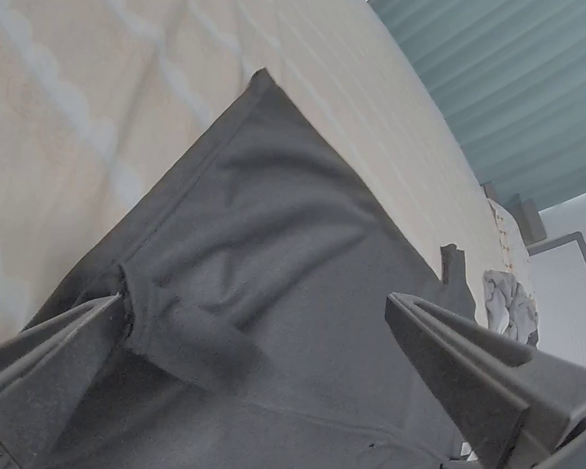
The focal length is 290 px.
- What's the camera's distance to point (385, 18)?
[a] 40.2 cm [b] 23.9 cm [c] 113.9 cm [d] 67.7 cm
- c
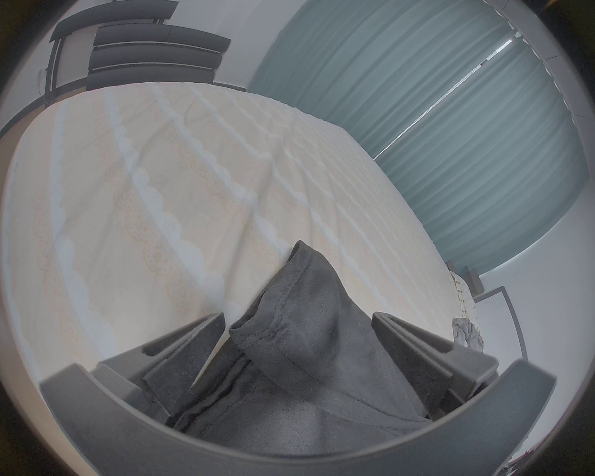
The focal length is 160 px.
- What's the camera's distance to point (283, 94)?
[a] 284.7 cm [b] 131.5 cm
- b
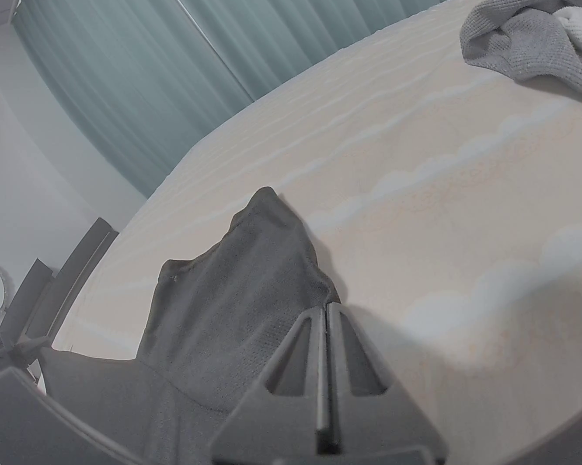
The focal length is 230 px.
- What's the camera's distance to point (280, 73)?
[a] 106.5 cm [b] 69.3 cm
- a
